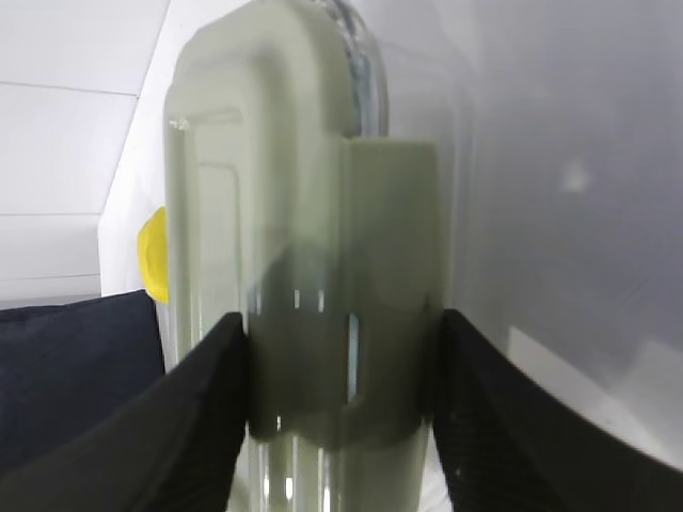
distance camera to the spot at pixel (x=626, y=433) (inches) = 4.2
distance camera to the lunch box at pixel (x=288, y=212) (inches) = 3.8
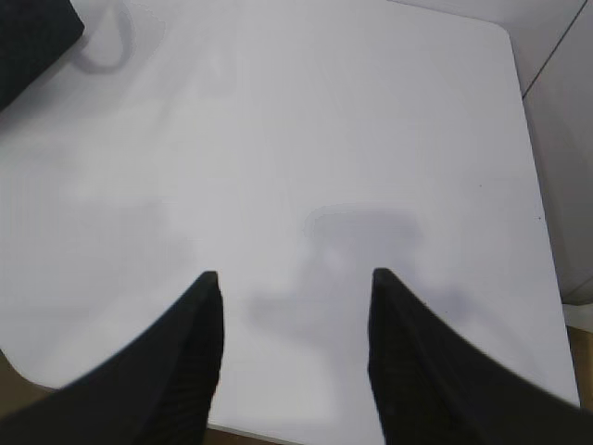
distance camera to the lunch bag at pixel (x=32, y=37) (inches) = 18.0
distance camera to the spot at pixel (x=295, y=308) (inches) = 14.5
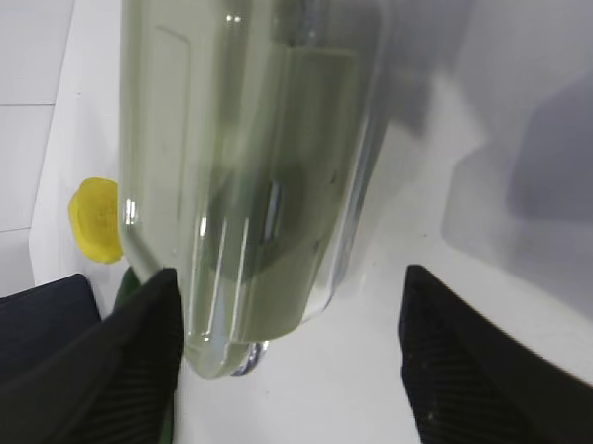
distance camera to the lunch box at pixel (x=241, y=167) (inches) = 4.8
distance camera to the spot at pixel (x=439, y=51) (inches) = 5.3
